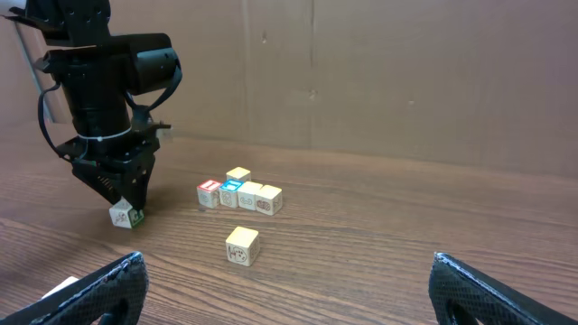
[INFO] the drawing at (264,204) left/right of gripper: left
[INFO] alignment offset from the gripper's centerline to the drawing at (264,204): left by 0.035 meters / down by 0.165 meters
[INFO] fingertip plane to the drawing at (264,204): 0.293 meters
